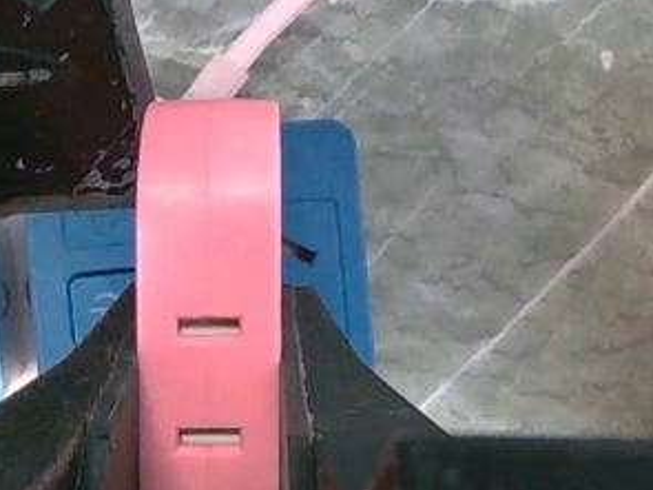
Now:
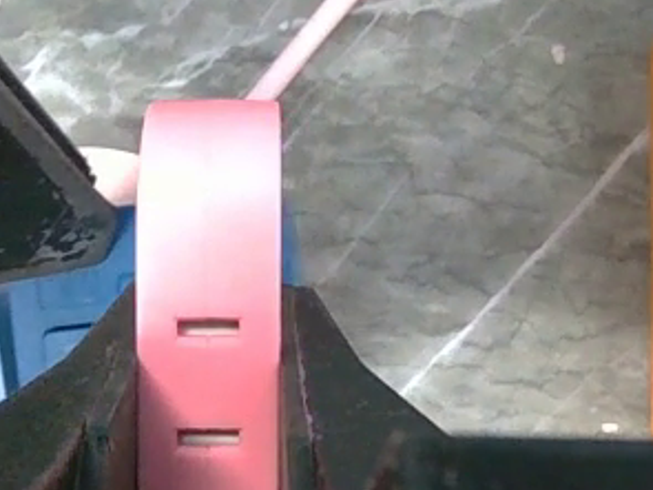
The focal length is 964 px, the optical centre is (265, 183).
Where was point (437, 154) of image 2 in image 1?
[481, 152]
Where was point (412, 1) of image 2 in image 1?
out of view
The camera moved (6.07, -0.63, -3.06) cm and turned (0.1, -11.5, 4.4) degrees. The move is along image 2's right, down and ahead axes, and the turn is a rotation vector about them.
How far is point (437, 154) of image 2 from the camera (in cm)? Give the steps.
Match in image 1: (481, 152)
Lens distortion: small
Without the rotation = (481, 152) rotated by (-0.1, 11.5, -4.4) degrees = (693, 126)
Parallax in x = 693 - 437 = 256 px
Pixels from centre = 693 - 265 = 428 px
Depth = (focal length · move right - pixels from centre · move ahead) / parallax = (964 · 6.07 - 428 · (-3.06)) / 256 = (5851.48 - (-1309.68)) / 256 = 7161.16 / 256 = 28.0 cm
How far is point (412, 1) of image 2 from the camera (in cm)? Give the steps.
Match in image 1: out of view, so can't triangulate
Depth ≈ 27.9 cm
